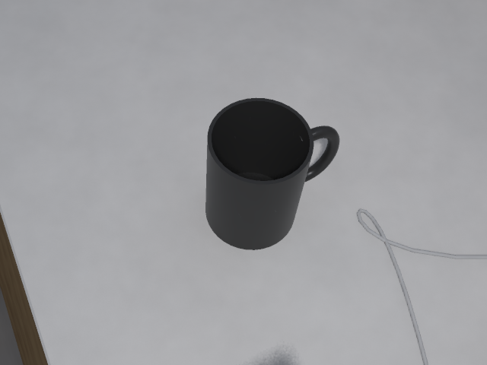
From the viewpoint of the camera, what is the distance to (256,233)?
50.4 centimetres

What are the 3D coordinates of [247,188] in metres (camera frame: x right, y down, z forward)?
(0.003, 0.004, 0.447)

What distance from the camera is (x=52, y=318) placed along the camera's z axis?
486 millimetres

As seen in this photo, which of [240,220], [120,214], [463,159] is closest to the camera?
[240,220]

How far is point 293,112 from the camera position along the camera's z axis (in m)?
0.477

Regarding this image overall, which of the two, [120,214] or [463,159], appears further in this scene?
[463,159]

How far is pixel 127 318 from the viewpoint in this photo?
49.0 cm

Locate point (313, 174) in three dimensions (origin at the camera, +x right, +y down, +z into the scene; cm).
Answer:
(6.1, -0.7, 53.8)

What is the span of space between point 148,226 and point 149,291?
0.059 meters

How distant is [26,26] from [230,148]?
0.924 ft

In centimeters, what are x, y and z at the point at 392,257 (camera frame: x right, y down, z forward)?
(12.6, 6.4, 53.0)

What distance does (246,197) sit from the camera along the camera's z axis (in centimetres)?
45.7

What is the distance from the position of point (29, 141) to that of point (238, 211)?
0.223 meters

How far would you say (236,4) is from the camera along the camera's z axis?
68.7cm

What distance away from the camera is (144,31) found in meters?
0.656

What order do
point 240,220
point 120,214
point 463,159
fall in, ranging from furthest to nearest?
point 463,159, point 120,214, point 240,220

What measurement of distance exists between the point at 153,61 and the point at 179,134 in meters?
0.097

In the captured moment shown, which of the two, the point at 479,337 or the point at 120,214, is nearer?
the point at 479,337

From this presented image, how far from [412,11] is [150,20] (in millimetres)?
291

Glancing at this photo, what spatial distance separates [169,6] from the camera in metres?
0.679

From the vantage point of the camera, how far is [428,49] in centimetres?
66.9

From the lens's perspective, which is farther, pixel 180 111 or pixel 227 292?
pixel 180 111

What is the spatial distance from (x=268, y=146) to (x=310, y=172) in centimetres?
4.4
